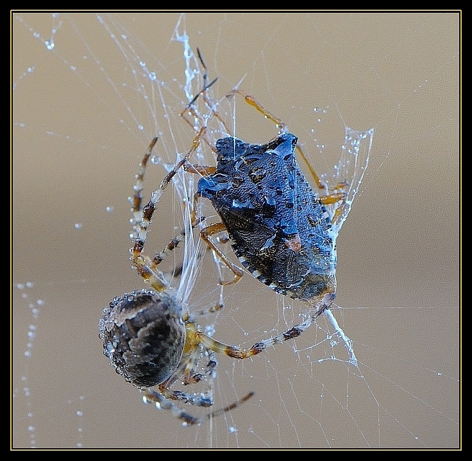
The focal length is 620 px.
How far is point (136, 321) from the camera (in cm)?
4.7
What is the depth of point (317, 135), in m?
0.06
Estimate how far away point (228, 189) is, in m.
0.04
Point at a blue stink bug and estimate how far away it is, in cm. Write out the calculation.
Position in the image: (274, 217)
Edge pixels: (226, 138), (326, 307)
Apparent span = √((326 - 226)² + (307 - 138)²) = 196 px
Physical span ≈ 1.3 cm
Distance from the camera = focal length · physical span / apparent span = 620 · 1.3 / 196 = 4.1 cm
